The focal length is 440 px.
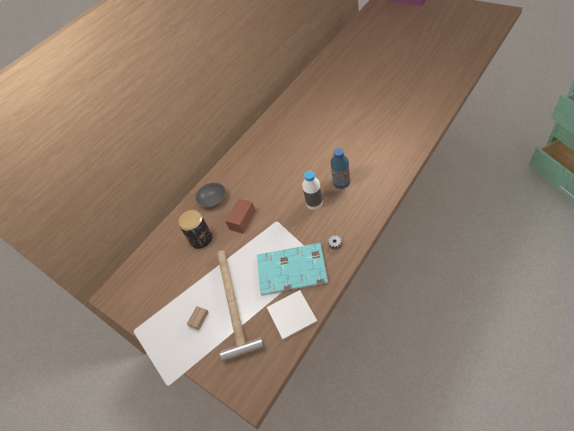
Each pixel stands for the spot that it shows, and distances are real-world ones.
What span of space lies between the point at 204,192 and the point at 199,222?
220 mm

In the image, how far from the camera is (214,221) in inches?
55.37

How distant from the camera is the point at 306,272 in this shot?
122.8cm

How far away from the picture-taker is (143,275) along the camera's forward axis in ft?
4.353

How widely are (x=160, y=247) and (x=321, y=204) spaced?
52.3 cm

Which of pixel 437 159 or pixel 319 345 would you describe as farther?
pixel 437 159

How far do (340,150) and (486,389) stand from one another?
103.5 cm

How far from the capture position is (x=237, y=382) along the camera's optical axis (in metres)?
1.088

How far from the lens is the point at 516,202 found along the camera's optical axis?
2.030 meters

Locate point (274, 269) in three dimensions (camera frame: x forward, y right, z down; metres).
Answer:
(1.250, -0.035, 0.155)

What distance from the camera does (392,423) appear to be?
156.9 centimetres

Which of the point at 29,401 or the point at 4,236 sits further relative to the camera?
the point at 29,401

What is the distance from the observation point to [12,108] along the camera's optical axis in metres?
1.059

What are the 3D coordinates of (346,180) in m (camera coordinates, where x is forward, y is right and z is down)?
(1.378, 0.188, -0.109)

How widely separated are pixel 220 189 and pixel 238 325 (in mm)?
497

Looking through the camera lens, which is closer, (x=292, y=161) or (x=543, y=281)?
(x=292, y=161)

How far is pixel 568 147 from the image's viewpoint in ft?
6.740
